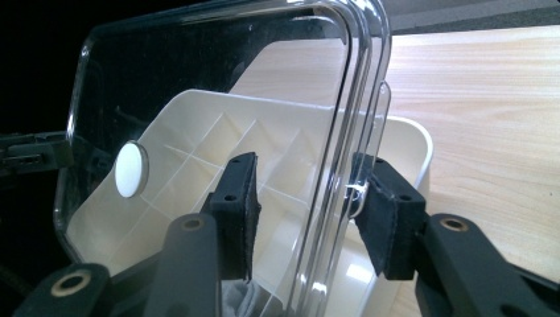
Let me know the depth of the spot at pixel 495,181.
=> 0.206 meters.
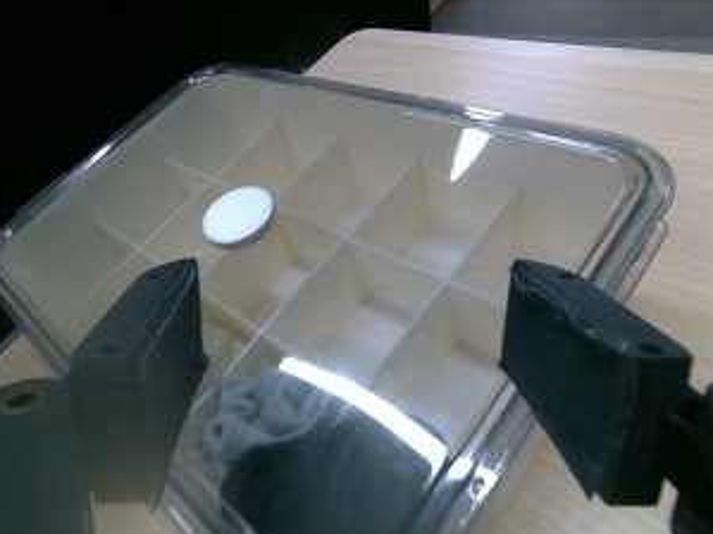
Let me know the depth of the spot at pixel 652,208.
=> 0.187 meters.
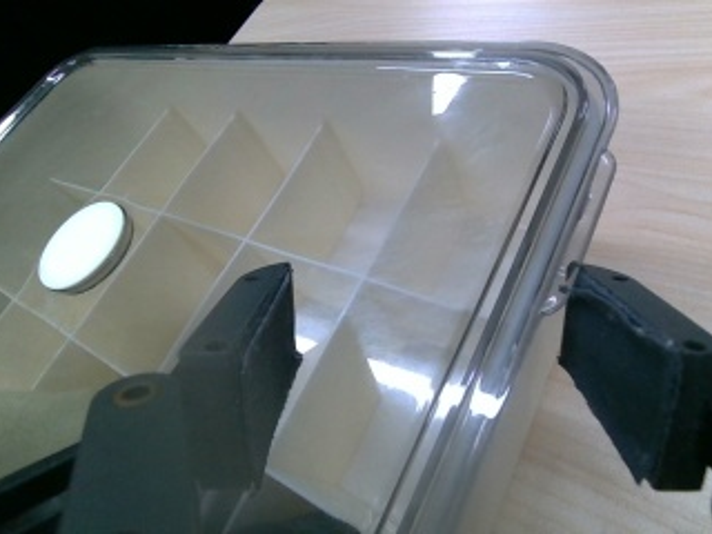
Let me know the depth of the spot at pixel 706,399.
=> 0.064 meters.
